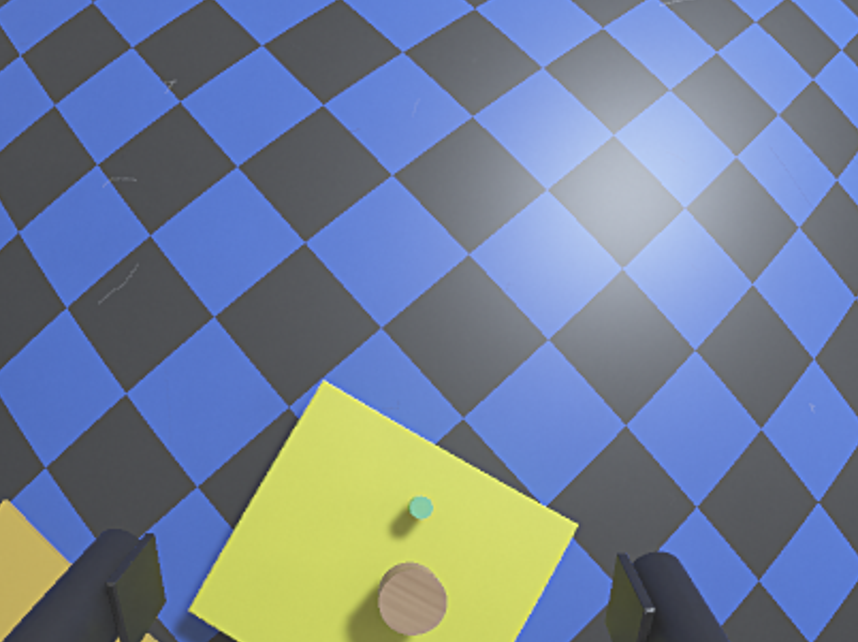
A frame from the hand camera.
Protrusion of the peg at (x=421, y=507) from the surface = 0.4 inches
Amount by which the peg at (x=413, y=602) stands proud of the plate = 0.7 inches
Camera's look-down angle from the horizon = 74 deg
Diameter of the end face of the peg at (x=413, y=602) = 0.7 inches
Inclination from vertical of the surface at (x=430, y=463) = 90 deg
